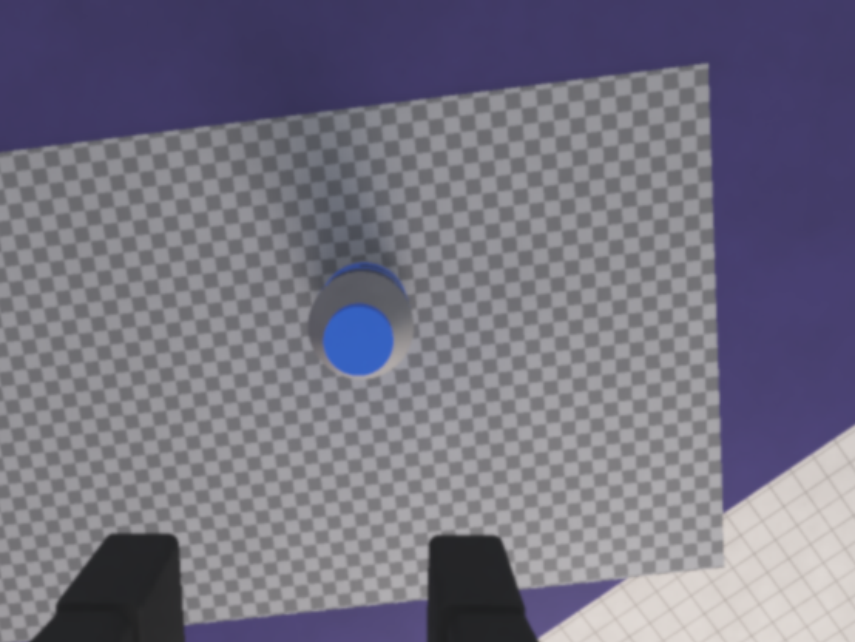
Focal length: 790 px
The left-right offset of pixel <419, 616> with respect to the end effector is 0.04 meters to the right.
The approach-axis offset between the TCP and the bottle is 0.23 meters.
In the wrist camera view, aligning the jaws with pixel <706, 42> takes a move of 0.19 meters to the right and 0.13 meters up.
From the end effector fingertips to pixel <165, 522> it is 0.42 meters.
